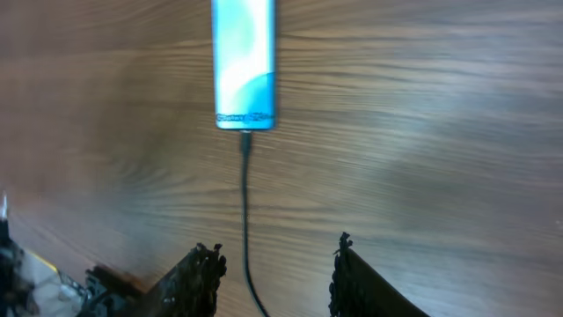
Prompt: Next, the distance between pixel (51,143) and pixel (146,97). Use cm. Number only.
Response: 31.3

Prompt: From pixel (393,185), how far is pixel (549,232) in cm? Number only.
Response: 10.5

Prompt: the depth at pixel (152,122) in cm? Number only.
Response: 39.3

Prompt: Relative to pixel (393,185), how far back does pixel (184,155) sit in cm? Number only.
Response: 12.3

